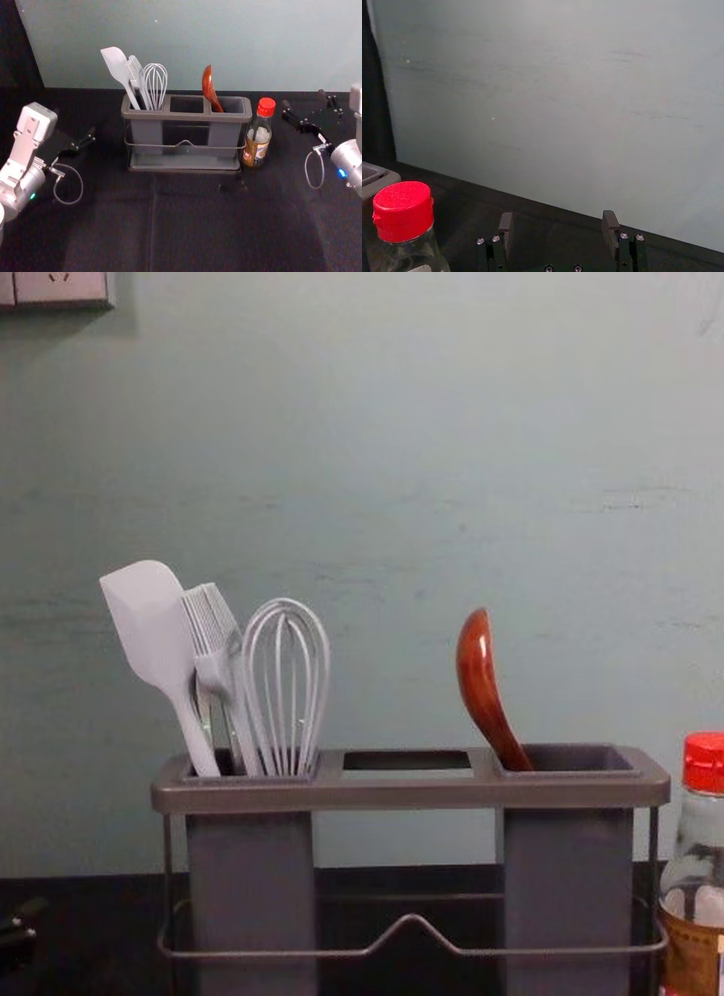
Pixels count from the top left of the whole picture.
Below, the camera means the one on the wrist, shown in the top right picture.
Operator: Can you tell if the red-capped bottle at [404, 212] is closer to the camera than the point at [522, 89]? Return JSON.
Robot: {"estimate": true}
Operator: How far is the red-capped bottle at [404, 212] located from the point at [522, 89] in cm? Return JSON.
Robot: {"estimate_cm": 57.5}
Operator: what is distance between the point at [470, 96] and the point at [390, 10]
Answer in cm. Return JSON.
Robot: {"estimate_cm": 37.1}
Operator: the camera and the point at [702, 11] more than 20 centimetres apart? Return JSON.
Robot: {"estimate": true}
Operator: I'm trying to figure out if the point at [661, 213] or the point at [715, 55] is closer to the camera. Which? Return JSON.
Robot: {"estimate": "point at [715, 55]"}
